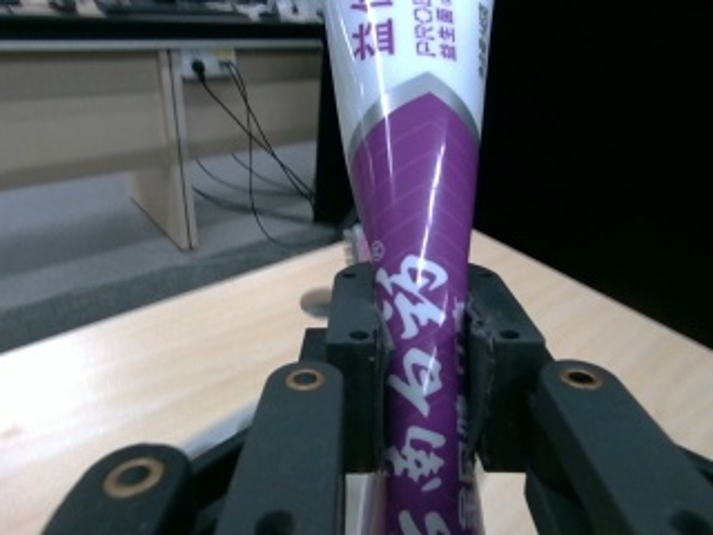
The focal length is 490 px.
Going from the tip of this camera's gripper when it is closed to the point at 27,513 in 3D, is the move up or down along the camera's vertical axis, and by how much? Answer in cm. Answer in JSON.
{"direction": "down", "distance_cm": 12.9}

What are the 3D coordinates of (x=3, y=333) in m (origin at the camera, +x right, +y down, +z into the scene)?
(-0.963, 0.180, 1.348)

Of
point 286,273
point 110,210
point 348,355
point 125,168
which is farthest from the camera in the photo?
point 110,210

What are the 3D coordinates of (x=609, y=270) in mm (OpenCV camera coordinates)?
(507, 7, 946)

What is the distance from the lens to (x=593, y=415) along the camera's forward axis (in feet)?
0.195

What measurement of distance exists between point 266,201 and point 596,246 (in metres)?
1.511

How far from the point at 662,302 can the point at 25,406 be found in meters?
0.977

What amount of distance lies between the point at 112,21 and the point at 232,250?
3.198 feet

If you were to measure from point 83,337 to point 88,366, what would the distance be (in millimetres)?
37

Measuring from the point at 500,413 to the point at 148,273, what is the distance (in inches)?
68.58

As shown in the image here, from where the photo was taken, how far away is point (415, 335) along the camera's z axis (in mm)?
82

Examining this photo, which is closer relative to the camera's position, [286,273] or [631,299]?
[286,273]

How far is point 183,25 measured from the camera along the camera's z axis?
1020 millimetres

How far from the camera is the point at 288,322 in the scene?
0.437m

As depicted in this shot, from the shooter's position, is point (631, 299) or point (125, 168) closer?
point (631, 299)

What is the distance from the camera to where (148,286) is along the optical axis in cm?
159.5

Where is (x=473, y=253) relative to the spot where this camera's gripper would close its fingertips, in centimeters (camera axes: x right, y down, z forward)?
(12.5, -2.5, 45.6)

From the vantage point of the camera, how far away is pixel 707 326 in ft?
2.765

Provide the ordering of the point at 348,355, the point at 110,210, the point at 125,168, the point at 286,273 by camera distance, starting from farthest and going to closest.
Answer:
1. the point at 110,210
2. the point at 125,168
3. the point at 286,273
4. the point at 348,355

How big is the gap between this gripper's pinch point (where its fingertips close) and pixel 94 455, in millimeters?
285

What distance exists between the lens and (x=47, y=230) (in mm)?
1840

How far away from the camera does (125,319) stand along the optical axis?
42.2 cm

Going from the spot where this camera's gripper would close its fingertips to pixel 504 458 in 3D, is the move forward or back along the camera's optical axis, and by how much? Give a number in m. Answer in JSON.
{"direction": "back", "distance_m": 0.037}

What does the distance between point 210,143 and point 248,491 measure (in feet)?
5.560

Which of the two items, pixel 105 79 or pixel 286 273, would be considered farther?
pixel 105 79

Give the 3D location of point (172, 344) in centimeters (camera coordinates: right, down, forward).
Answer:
(-14.9, 6.3, 39.9)

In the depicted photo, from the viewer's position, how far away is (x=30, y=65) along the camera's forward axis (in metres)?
1.247
